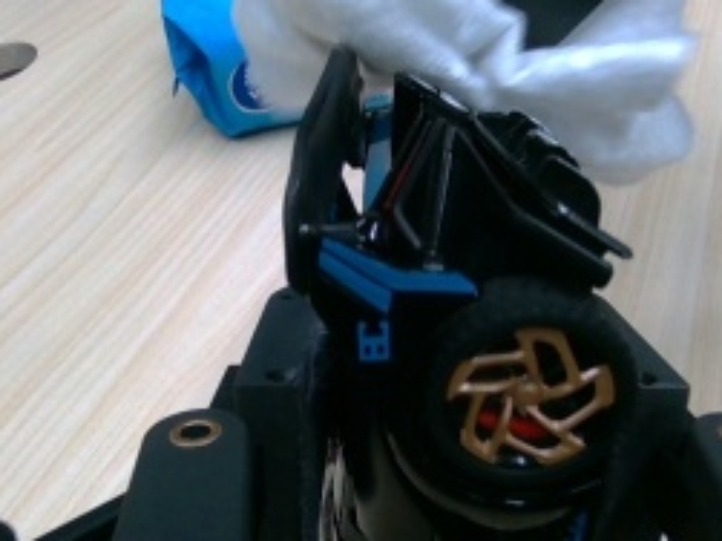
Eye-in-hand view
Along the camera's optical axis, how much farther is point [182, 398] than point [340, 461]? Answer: Around 12.7 cm
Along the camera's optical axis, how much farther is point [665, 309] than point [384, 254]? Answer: Around 14.2 cm
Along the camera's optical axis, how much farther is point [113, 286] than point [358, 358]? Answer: Around 17.8 cm
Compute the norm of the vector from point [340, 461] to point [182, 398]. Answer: Around 14.1 cm
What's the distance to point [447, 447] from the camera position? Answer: Around 7.3 cm
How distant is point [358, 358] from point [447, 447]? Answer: Around 1.5 cm
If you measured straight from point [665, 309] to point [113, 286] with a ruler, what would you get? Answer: Around 21.3 cm
